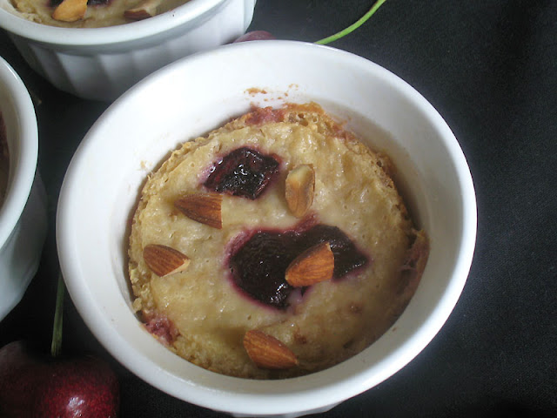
Determine the physical width of the white bowl rim near (286,395). [cm] No need to be exact.
=> 8
To pick up the baked dessert in ramekin near (272,247), how wide is it across in cm? No need to be exact.
=> 7
Could you work out the distance between the white bowl rim near (286,395) and the cherry stem near (57,319) in cm? No need to be exact.
=> 6
